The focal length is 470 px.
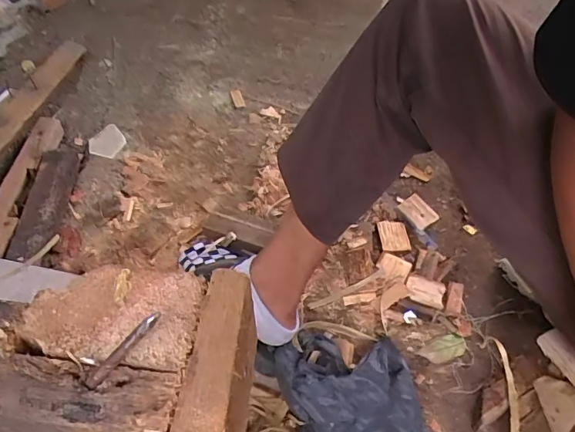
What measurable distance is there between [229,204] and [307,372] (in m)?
0.38

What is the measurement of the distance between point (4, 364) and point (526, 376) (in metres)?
0.69

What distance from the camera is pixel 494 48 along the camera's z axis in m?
0.48

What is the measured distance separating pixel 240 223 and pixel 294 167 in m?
0.23

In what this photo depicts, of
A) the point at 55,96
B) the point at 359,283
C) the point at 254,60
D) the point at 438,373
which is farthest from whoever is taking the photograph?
the point at 254,60

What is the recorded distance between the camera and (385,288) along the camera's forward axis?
80.3 cm

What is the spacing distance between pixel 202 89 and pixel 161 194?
317 mm

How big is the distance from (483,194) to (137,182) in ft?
2.18

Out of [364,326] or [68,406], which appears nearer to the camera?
[68,406]

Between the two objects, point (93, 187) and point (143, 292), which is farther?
point (93, 187)

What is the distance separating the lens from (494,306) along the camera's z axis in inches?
31.14

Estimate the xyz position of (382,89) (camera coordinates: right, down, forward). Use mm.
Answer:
(107, -142, 527)

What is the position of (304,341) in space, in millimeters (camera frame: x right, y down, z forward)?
(24, 178, 663)

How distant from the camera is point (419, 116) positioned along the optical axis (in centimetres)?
47.9

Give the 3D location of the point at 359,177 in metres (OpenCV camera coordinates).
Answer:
(0.085, -0.046, 0.549)

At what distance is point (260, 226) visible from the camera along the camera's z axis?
2.690ft

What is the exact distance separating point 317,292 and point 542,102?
457mm

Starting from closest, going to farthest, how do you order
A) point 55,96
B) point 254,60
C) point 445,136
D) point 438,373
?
point 445,136
point 438,373
point 55,96
point 254,60

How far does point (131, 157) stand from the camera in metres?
0.95

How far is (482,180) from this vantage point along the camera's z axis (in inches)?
18.73

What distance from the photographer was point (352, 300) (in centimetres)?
78.7

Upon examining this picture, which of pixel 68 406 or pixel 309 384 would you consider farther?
pixel 309 384

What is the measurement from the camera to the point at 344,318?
2.524ft
